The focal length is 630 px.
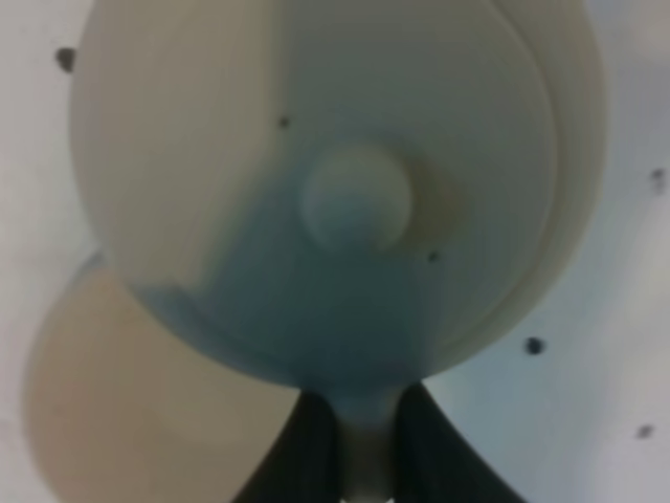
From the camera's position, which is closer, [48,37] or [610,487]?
[48,37]

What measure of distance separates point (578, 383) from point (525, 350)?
0.026 meters

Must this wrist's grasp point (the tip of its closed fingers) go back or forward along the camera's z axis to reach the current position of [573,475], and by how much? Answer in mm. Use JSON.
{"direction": "forward", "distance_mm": 109}

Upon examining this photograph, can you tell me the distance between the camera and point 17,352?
0.577 feet

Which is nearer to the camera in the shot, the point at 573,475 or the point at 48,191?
the point at 48,191

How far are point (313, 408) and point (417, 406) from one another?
1.7cm

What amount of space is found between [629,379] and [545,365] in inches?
1.32

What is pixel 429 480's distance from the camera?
3.29 inches

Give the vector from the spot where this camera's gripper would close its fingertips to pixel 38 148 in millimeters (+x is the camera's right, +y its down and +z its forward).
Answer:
(-80, -58, 44)

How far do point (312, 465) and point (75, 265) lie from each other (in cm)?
11.1

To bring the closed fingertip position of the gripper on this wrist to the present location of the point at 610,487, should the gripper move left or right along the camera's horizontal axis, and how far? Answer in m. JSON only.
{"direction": "right", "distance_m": 0.096}

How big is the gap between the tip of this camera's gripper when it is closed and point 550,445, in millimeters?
131

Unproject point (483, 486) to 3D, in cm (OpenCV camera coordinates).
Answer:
(1.9, 2.9, 8.1)

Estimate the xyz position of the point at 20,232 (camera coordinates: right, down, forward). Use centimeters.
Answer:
(-8.2, -0.6, 16.8)

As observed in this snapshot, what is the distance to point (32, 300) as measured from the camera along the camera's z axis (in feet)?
0.568

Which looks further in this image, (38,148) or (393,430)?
(38,148)

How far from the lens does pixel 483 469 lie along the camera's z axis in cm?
8.6

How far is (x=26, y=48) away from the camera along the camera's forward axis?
0.515ft

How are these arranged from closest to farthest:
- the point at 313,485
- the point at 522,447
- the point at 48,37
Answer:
the point at 313,485
the point at 48,37
the point at 522,447

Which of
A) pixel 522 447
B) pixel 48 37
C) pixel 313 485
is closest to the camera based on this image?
pixel 313 485

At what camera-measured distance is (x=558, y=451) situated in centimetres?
22.5

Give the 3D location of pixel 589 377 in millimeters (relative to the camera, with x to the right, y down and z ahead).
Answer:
(86, 41, 214)

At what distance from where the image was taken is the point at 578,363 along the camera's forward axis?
211 mm

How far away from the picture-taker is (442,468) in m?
0.086

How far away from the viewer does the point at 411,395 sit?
0.357 ft
